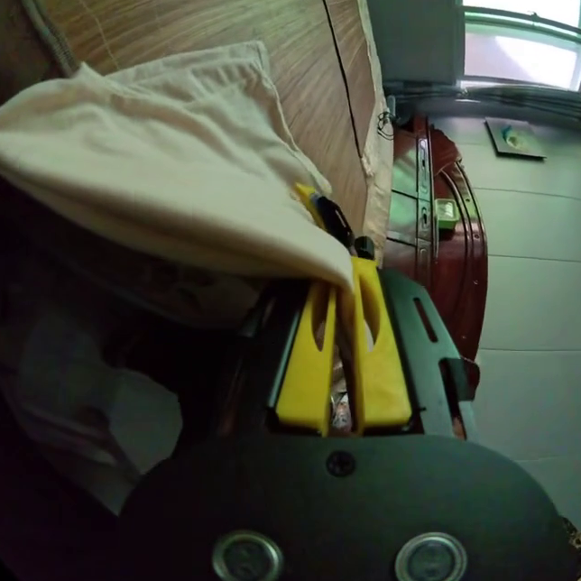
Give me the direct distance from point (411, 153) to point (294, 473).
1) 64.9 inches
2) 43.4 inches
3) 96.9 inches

3

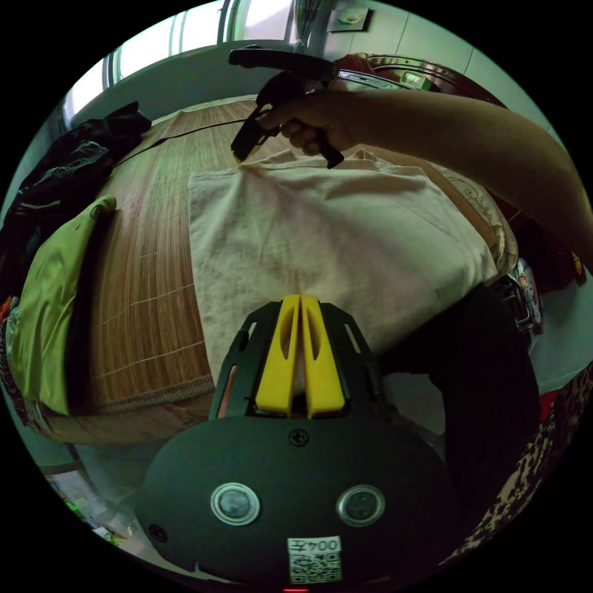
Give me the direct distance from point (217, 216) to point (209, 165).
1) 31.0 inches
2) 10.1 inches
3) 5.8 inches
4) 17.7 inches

2

